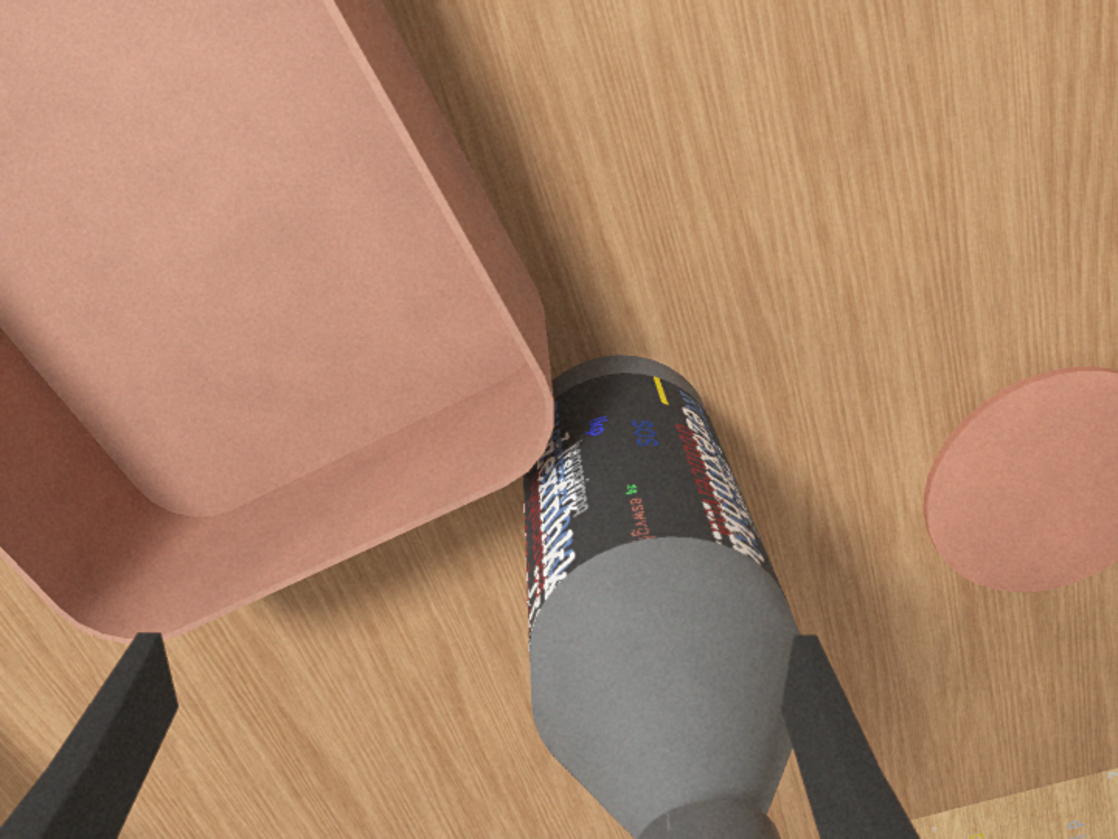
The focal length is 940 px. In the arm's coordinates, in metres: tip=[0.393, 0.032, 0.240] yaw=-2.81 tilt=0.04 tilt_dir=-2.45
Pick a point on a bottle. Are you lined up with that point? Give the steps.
Bottle: pixel (654, 609)
Where the gripper would land: (492, 309)
Error right in the picture ≈ 0.037 m
Error up in the picture ≈ -0.022 m
Picture right, in the arm's axes = (cos(yaw), sin(yaw)) = (cos(-2.81), sin(-2.81)) = (-0.946, -0.326)
Picture up, in the arm's axes = (-sin(yaw), cos(yaw)) = (0.326, -0.946)
Move = error right × picture right + error up × picture up = 0.037 × (-0.946, -0.326) + (-0.022) × (0.326, -0.946) = (-0.042, 0.009) m
Target = tip + move = (0.393, 0.032) + (-0.042, 0.009) = (0.351, 0.041) m
Length of the move = √((-0.042)² + 0.009²) = 0.043 m
Lined up (within 0.02 m)? 0.043 ≥ 0.02, so no
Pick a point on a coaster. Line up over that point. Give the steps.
Coaster: pixel (1031, 483)
Where the gripper would land: (492, 309)
Error right in the picture ≈ 0.200 m
Error up in the picture ≈ -0.070 m
Picture right, in the arm's axes = (cos(yaw), sin(yaw)) = (cos(-2.81), sin(-2.81)) = (-0.946, -0.326)
Picture up, in the arm's axes = (-sin(yaw), cos(yaw)) = (0.326, -0.946)
Move = error right × picture right + error up × picture up = 0.200 × (-0.946, -0.326) + (-0.070) × (0.326, -0.946) = (-0.212, 0.001) m
Target = tip + move = (0.393, 0.032) + (-0.212, 0.001) = (0.181, 0.033) m
Length of the move = √((-0.212)² + 0.001²) = 0.212 m
Lined up already (within 0.02 m)? 0.212 ≥ 0.02, so no
